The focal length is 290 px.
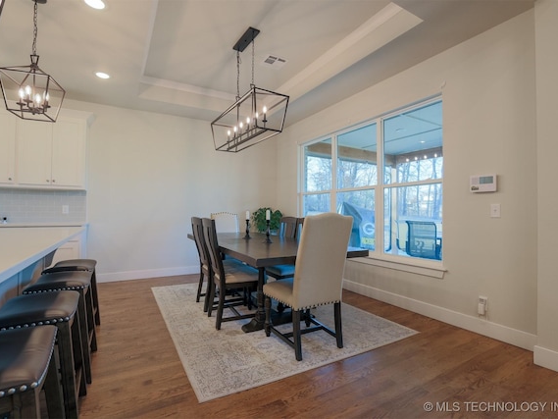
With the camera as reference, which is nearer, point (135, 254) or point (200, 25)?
point (200, 25)

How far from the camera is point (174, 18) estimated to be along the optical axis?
2974 mm

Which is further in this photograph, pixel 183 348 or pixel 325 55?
pixel 325 55

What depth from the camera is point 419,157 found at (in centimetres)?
344

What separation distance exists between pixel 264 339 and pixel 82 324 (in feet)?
4.50

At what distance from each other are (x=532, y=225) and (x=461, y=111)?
1264mm

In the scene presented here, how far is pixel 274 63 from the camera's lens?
390 centimetres

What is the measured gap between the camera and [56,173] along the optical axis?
417 cm

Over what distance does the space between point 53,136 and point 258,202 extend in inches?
133

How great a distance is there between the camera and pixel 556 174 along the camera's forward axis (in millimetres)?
2075

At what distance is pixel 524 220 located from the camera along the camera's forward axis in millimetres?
2421

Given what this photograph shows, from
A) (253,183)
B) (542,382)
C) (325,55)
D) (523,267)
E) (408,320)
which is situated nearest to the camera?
(542,382)

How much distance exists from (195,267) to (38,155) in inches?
110

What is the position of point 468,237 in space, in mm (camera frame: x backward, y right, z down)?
(-2818, 1869, 280)

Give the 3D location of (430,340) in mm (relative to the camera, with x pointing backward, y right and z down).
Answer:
(-2562, 1350, 1163)

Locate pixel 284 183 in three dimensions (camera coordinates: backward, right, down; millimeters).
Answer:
(-5976, 129, -541)

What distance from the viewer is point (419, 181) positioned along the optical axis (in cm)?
339

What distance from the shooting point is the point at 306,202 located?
5500mm

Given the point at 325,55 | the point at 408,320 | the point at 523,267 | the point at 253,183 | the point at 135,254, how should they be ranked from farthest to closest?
the point at 253,183, the point at 135,254, the point at 325,55, the point at 408,320, the point at 523,267

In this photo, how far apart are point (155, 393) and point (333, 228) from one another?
5.30 ft

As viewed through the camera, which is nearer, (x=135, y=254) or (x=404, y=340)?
(x=404, y=340)

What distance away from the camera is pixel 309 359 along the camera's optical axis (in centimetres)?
224

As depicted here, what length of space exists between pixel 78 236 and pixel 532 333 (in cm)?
519
